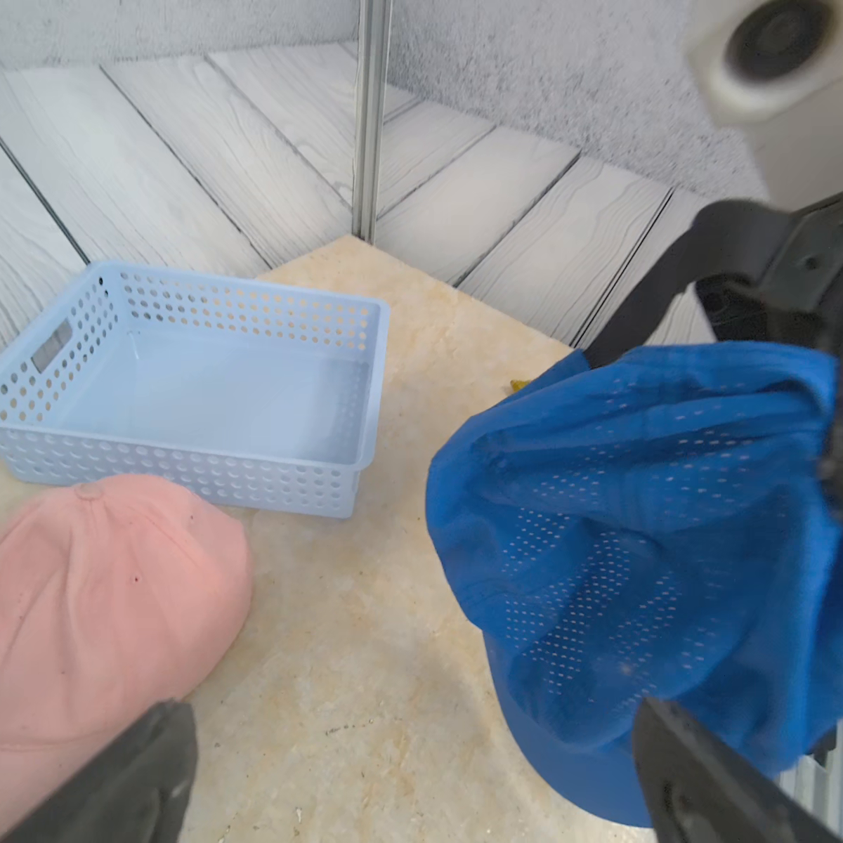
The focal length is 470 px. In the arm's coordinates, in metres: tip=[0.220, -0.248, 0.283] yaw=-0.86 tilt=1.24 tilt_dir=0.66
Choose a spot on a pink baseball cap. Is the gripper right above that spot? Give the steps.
Pink baseball cap: pixel (95, 616)
Spot straight below the gripper: below the picture
Gap right in the picture ≈ -0.157 m
Gap up in the picture ≈ 0.097 m
Picture right, in the arm's axes = (cos(yaw), sin(yaw)) = (cos(-0.86), sin(-0.86)) = (0.652, -0.758)
Picture up, in the arm's axes = (-sin(yaw), cos(yaw)) = (0.758, 0.652)
Move = gap right · picture right + gap up · picture up = -0.157 · (0.652, -0.758) + 0.097 · (0.758, 0.652) = (-0.029, 0.182) m
New position = tip + move = (0.220, -0.248) + (-0.029, 0.182) = (0.191, -0.066) m
Distance to move = √((-0.029)² + 0.182²) = 0.184 m
Lined up (within 0.02 m)? 0.184 ≥ 0.02, so no
